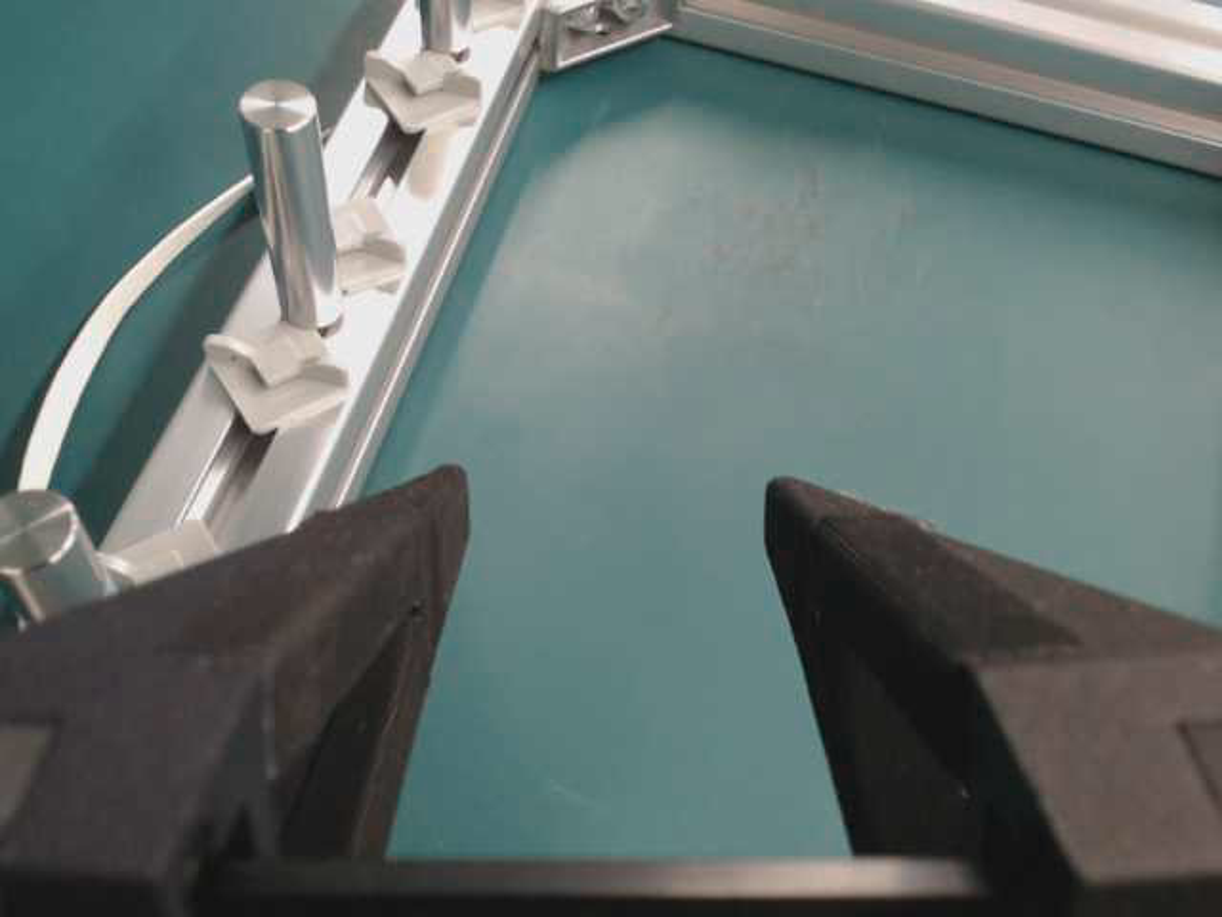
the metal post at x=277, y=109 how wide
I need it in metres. 0.011 m.
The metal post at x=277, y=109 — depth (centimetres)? 18.9 cm.
